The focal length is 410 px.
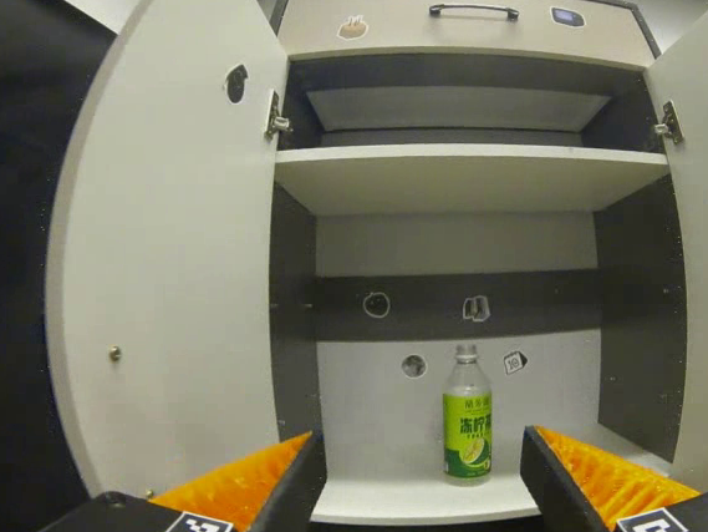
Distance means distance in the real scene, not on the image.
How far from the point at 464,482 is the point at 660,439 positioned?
0.880 feet

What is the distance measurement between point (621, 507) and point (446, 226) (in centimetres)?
58.4

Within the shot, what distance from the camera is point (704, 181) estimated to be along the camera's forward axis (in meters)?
0.28

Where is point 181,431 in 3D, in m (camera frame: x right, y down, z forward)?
(-0.113, 0.115, 0.216)

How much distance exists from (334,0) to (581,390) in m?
0.78

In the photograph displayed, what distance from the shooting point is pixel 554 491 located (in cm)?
9.6

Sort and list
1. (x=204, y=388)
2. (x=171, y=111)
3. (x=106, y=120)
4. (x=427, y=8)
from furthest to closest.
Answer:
(x=427, y=8)
(x=204, y=388)
(x=171, y=111)
(x=106, y=120)

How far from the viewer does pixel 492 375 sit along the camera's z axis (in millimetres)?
602

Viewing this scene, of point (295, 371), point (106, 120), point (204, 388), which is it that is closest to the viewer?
point (106, 120)

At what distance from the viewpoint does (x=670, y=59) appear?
0.29 m

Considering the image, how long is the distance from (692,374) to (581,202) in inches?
13.43

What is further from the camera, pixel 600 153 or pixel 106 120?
pixel 600 153

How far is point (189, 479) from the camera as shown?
0.688 ft

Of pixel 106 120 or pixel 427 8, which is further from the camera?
pixel 427 8

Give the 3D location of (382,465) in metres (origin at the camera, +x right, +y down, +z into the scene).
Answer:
(0.028, 0.331, 0.525)

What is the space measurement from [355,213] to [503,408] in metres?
0.44

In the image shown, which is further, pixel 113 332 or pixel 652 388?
pixel 652 388

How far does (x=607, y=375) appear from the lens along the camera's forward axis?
1.785 feet

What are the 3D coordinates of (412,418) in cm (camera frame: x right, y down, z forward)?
(8.6, 28.2, 61.2)

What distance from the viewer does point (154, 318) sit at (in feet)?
0.69

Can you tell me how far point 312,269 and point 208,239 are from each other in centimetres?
36.1

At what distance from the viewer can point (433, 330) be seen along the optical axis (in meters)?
0.62

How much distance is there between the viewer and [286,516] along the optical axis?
0.10 meters
